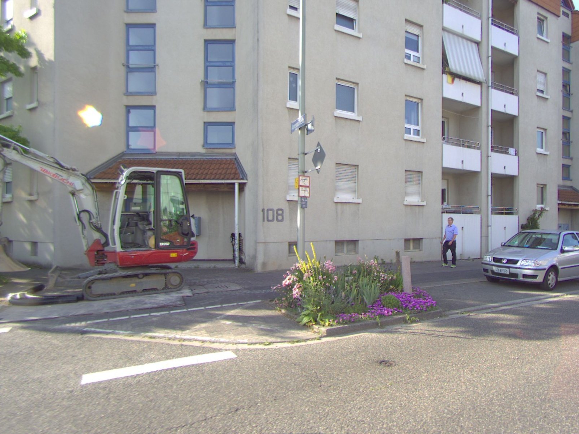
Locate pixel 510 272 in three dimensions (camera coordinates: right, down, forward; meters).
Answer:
(5.37, 1.30, 8.29)

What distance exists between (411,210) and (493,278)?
183 inches

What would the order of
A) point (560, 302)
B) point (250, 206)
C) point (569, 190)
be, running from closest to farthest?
1. point (560, 302)
2. point (250, 206)
3. point (569, 190)

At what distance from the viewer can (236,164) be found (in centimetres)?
1209

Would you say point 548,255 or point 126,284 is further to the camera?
point 548,255

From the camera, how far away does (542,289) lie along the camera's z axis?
7906mm

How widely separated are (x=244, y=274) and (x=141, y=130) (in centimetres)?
651

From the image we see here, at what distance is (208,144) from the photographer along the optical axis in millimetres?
12685

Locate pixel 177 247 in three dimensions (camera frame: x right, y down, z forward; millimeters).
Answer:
(-2351, 629, 7688)

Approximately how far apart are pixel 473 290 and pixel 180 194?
6.77 m

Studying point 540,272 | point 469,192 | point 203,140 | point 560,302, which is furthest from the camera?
point 469,192

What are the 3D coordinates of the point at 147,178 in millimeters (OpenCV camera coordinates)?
(-3210, -828, 8344)

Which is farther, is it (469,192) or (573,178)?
(573,178)

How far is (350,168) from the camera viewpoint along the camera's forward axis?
12.3 metres

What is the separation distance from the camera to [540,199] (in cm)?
1765

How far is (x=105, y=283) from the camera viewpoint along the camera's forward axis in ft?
23.4

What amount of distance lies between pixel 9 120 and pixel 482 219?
18335 millimetres

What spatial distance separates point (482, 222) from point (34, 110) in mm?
17113

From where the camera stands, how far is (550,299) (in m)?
6.88

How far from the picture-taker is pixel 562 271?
8521 millimetres

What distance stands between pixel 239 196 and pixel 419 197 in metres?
6.97

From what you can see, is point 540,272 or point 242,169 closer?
point 540,272

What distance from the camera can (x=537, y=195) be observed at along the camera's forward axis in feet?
57.5
